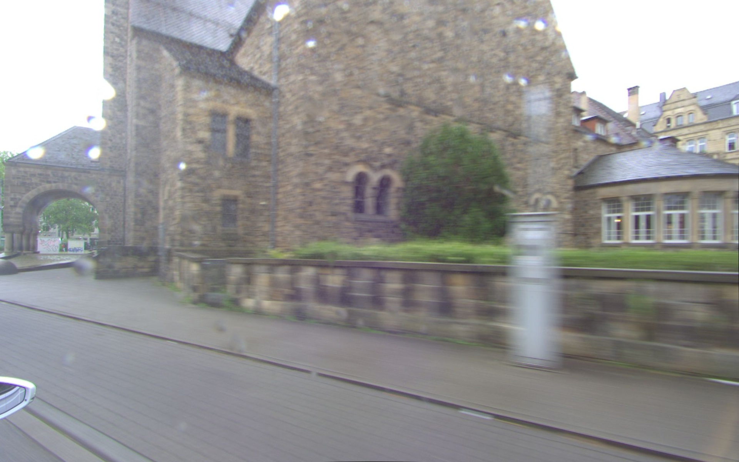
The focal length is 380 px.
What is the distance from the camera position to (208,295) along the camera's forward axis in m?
8.60

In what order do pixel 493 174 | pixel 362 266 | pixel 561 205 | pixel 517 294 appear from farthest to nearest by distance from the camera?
pixel 561 205 > pixel 493 174 > pixel 362 266 > pixel 517 294

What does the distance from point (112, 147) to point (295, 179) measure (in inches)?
1008

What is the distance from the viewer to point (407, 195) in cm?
1254

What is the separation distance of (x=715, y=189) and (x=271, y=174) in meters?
21.7

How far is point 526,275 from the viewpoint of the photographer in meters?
4.43

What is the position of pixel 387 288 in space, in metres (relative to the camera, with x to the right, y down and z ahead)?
(0.29, 0.78, 6.08)

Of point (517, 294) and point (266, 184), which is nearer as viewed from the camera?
point (517, 294)

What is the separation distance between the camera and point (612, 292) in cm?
450

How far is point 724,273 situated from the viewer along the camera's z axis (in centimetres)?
417

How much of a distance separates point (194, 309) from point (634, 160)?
2606 cm

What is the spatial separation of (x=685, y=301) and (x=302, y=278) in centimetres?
552

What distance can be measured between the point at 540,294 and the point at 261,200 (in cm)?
1112

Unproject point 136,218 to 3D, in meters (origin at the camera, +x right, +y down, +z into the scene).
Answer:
(-10.53, -0.87, 17.07)

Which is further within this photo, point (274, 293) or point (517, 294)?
point (274, 293)

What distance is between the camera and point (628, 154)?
82.2ft

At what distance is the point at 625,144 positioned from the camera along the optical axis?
28634 millimetres

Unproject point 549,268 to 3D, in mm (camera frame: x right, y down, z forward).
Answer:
(2055, 332, 4336)

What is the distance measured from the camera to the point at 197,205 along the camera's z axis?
40.7ft

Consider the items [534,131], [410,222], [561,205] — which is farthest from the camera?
[561,205]

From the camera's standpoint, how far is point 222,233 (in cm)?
1284

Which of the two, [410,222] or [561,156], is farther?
[561,156]

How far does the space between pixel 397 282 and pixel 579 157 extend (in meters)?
25.1
